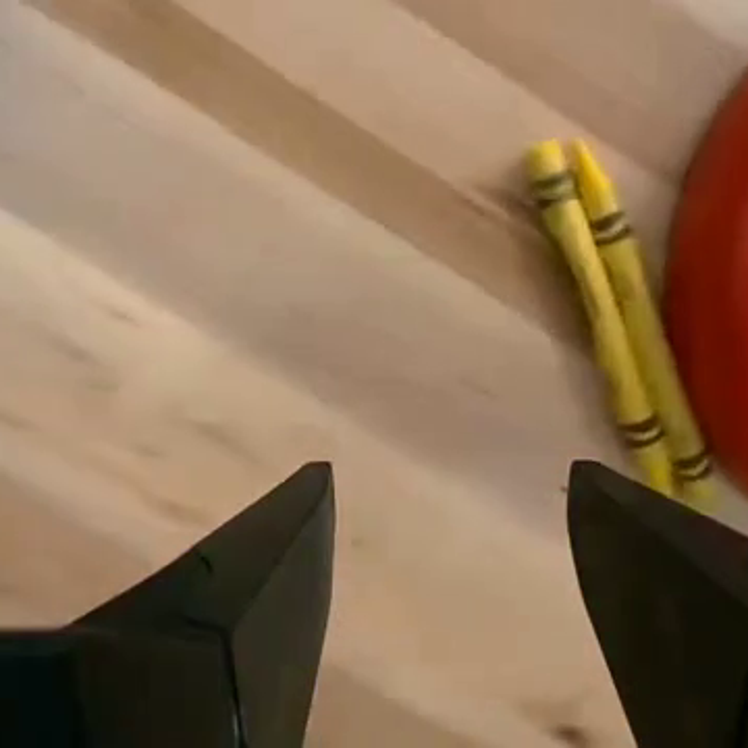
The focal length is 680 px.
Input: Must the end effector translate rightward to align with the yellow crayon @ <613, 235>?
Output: yes
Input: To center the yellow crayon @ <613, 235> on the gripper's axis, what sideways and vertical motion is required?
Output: right 4.1 cm, then up 3.0 cm
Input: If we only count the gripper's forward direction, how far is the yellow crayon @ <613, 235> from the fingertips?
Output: ~6.8 cm
